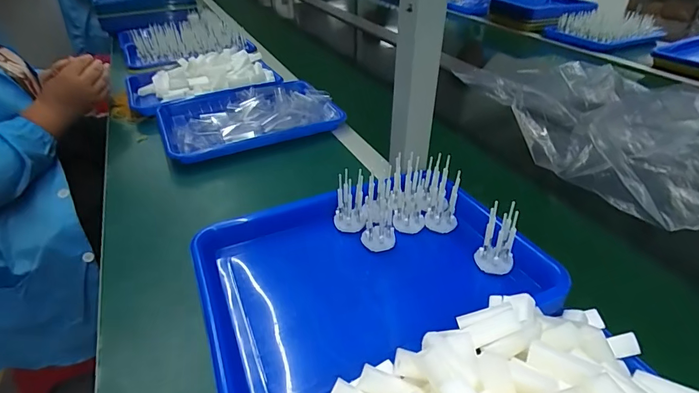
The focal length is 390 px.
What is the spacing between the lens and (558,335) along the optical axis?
1.013 feet

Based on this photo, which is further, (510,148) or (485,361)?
(510,148)

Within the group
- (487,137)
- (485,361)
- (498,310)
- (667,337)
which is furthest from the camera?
(487,137)

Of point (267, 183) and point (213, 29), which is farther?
point (213, 29)

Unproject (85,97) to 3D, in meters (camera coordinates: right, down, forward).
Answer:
(-0.579, -0.218, 0.861)

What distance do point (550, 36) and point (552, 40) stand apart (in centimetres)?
3.2

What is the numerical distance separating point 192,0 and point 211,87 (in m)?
0.824

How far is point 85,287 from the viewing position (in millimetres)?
844

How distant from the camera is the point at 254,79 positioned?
920 mm

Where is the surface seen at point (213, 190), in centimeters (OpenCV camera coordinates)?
(-23.0, -1.1, 66.2)

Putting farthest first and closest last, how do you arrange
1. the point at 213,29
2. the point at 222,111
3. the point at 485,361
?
the point at 213,29
the point at 222,111
the point at 485,361

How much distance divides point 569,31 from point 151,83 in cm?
138.1

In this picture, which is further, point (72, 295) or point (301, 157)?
point (72, 295)

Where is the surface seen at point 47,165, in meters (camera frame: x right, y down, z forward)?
(-0.600, -0.062, 0.778)

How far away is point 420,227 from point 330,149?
0.949 feet

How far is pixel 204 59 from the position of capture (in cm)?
100.3

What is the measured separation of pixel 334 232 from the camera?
48.6 centimetres

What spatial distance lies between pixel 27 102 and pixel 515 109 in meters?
0.994

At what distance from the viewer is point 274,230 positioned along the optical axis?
1.560 ft

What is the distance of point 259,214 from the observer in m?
0.473

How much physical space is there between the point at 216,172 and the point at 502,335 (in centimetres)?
54.0

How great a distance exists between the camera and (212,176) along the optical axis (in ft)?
2.218

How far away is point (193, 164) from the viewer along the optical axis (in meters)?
0.684
